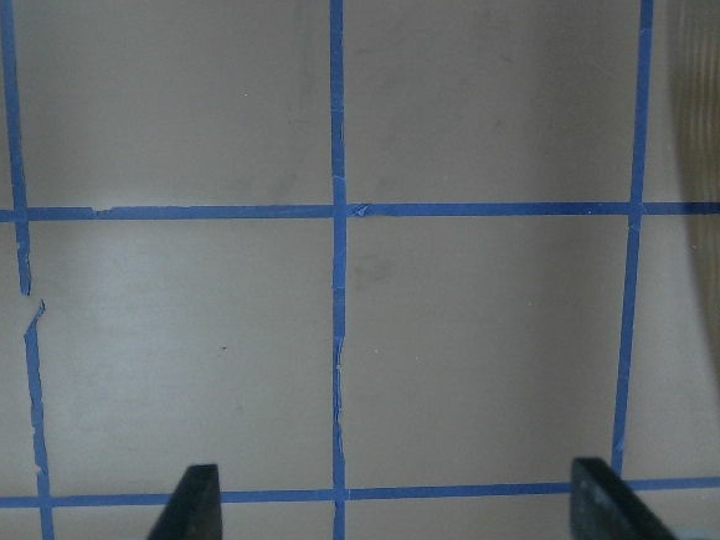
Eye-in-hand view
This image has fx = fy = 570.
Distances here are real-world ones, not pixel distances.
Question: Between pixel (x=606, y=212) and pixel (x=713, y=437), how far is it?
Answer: Around 22.2 cm, point to point.

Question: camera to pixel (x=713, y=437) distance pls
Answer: Looks like 49.8 cm.

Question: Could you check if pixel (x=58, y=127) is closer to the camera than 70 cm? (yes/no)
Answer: yes

